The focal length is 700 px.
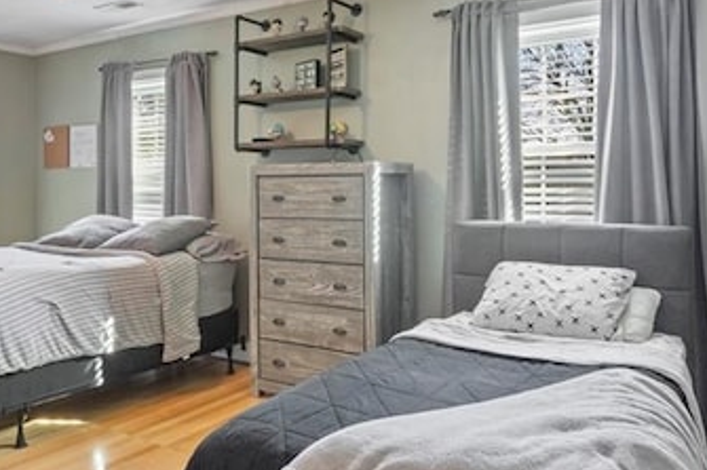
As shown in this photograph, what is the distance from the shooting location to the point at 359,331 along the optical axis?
3.68 m

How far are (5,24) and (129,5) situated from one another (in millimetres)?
1172

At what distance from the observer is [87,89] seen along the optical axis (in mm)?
5648

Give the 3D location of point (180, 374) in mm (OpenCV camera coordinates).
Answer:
(-1129, 898, 4561)

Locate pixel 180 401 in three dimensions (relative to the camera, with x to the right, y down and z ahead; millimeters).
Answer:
(-985, 937, 3984)

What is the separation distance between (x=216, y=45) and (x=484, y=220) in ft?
7.75

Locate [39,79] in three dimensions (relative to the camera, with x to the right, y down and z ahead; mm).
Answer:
(-2795, -1388, 6013)

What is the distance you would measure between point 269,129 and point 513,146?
1.72 m

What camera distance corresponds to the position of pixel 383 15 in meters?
4.10

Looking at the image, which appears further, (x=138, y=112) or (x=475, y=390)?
(x=138, y=112)

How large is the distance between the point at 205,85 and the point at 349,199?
1.76 metres

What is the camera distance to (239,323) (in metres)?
4.68

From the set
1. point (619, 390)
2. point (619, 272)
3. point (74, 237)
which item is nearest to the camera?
point (619, 390)

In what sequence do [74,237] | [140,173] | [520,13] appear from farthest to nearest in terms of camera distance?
[140,173]
[74,237]
[520,13]

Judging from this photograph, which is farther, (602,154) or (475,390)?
(602,154)

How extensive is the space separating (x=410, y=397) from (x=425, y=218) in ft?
6.64

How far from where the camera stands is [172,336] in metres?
4.04

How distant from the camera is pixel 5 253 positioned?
424 cm

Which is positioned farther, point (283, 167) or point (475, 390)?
point (283, 167)

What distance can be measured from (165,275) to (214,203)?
98 cm

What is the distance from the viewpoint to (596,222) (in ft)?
11.1

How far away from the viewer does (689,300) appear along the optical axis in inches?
119

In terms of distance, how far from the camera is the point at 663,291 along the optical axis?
120 inches
